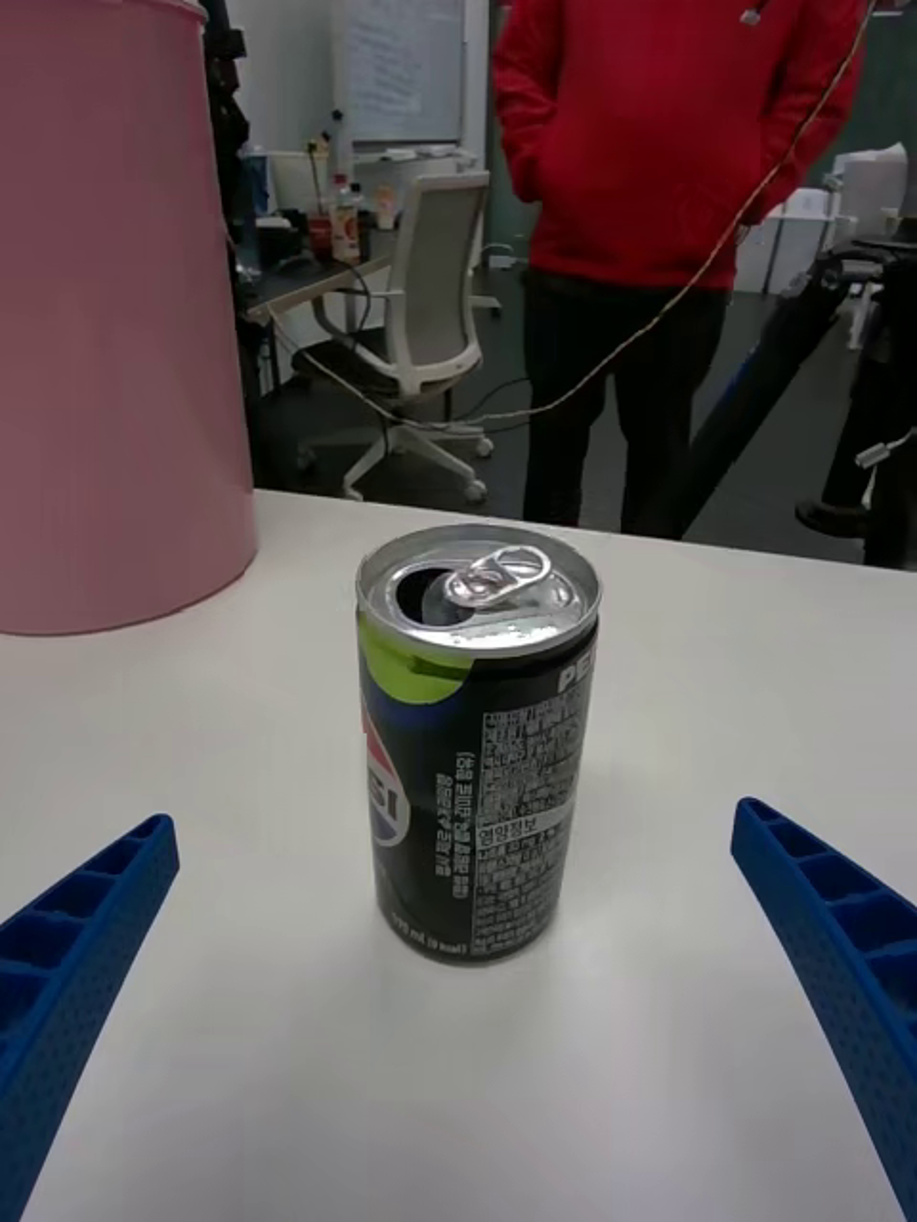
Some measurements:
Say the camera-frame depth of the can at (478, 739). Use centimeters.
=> 15.3
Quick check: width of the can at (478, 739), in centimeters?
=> 4.9
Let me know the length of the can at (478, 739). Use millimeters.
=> 114
